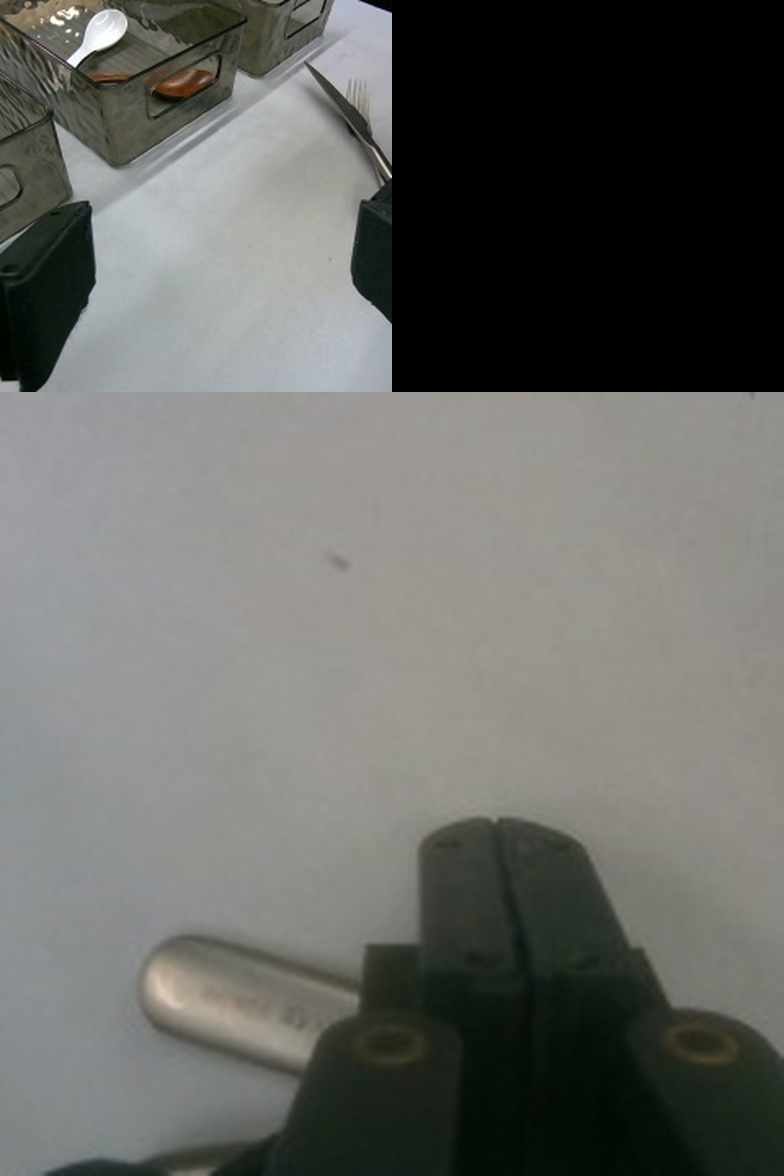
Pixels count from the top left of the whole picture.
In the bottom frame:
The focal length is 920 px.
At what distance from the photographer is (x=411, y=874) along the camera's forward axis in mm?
115

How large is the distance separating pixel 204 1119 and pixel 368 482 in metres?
0.09

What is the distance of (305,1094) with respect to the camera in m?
0.06

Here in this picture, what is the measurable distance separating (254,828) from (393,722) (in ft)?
0.07

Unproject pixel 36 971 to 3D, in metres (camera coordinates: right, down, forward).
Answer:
(-0.047, 0.025, 0.120)

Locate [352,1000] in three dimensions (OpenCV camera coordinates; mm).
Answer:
(-5, 26, 109)

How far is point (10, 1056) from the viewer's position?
0.386 feet

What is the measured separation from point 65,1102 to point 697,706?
9.4cm

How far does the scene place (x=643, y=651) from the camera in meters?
0.12

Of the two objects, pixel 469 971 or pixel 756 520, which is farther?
pixel 756 520

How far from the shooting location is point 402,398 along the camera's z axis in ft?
0.43

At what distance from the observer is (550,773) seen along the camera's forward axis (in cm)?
11.5

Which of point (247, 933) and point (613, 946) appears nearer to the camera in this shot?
point (613, 946)

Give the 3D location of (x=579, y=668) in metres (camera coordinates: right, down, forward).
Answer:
(0.024, -0.015, 0.118)

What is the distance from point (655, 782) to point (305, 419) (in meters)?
0.07

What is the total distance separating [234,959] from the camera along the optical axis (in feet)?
0.38

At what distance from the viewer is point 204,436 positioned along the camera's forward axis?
0.445 feet

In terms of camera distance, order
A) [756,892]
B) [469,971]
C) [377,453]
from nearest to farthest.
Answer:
[469,971] → [756,892] → [377,453]

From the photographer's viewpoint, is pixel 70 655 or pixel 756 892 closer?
pixel 756 892

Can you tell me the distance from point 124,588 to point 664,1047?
9.8 cm

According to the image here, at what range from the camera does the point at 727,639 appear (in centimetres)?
11.5

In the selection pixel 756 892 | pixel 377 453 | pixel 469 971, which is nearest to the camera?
pixel 469 971

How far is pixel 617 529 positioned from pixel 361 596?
35 millimetres
